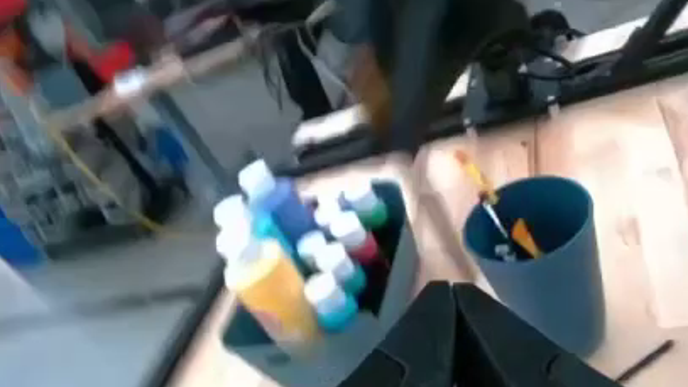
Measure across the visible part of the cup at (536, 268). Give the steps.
Real span: about 7.3 cm
Opposite edges: (484, 275), (597, 261)
Apparent span = sqrt((597 - 484)^2 + (275 - 261)^2) = 114 px
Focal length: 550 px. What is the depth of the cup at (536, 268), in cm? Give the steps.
Depth = focal length * real span / apparent span = 550 * 7.3 / 114 = 35.2 cm
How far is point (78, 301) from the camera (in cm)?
279.0
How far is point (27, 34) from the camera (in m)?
2.558
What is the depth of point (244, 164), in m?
3.234
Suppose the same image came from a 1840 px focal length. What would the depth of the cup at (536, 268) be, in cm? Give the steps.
Depth = focal length * real span / apparent span = 1840 * 7.3 / 114 = 117.8 cm
